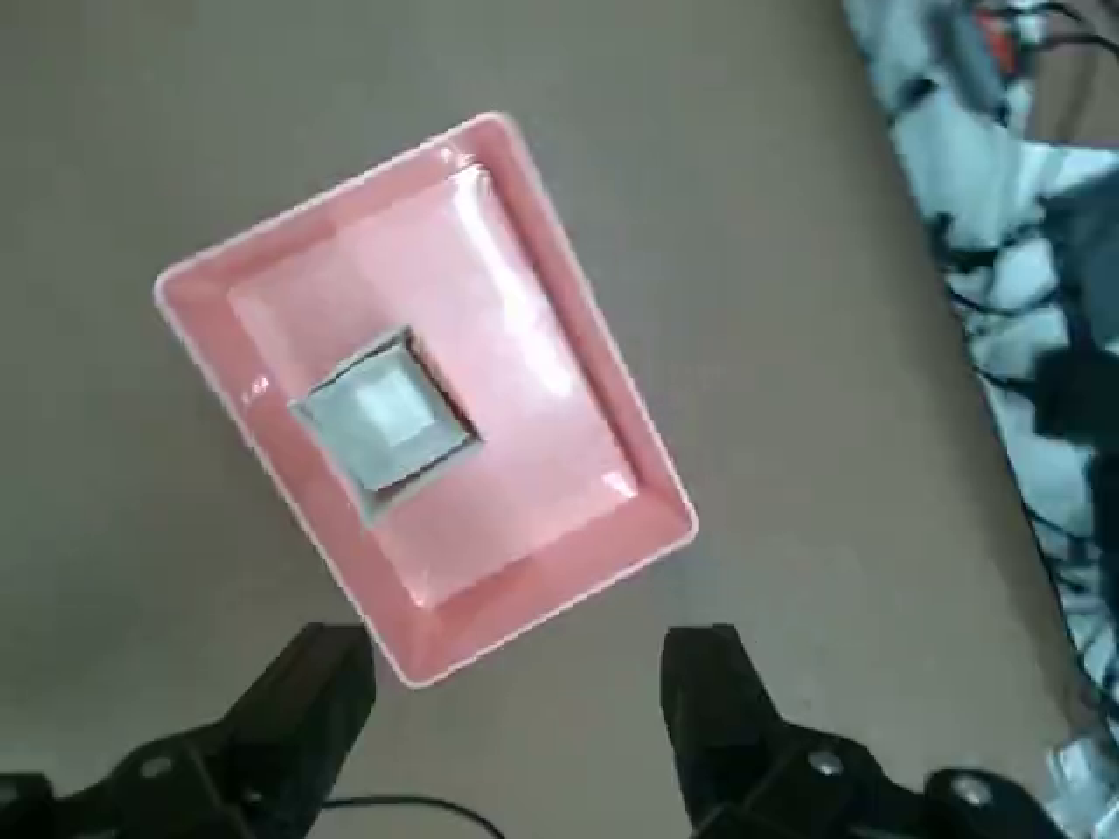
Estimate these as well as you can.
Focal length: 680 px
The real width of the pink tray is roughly 24.0 cm.
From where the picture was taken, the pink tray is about 52.1 cm away.
